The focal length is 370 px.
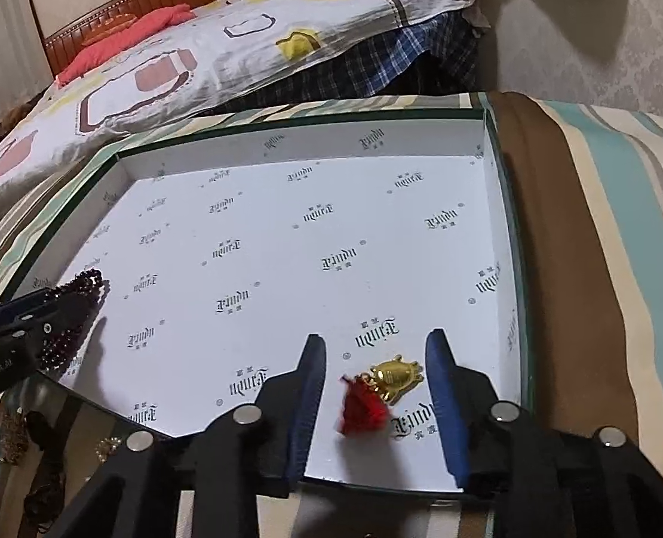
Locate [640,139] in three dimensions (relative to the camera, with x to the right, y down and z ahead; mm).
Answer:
(236, -100, 194)

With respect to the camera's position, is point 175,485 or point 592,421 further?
point 592,421

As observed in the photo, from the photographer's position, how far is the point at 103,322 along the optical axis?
7.66 inches

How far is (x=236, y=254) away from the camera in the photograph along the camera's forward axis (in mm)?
206

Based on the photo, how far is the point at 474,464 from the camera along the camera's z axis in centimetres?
6.5

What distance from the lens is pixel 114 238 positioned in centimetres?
25.5

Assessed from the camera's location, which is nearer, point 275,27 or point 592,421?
point 592,421

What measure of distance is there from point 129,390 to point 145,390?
11 millimetres

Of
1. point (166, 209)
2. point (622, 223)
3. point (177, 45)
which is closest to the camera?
point (622, 223)

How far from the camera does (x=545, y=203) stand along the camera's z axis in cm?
17.5

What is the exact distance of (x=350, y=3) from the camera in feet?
2.08

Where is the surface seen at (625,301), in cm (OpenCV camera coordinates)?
(13.1, 1.6, 12.5)

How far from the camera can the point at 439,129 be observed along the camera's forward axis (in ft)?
0.70

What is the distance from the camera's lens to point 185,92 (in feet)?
1.82

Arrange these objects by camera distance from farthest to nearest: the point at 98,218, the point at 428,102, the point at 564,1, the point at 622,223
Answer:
the point at 564,1, the point at 428,102, the point at 98,218, the point at 622,223

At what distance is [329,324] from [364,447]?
5.8 centimetres

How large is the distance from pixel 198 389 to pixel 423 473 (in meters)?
0.10

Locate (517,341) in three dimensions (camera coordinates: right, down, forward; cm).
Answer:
(6.2, 2.5, 10.9)

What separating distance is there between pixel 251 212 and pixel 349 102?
0.20 meters

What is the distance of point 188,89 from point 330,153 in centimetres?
46.8

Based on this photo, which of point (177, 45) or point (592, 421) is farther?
point (177, 45)

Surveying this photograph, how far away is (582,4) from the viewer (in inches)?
17.08

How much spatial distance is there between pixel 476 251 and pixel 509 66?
80.3 centimetres
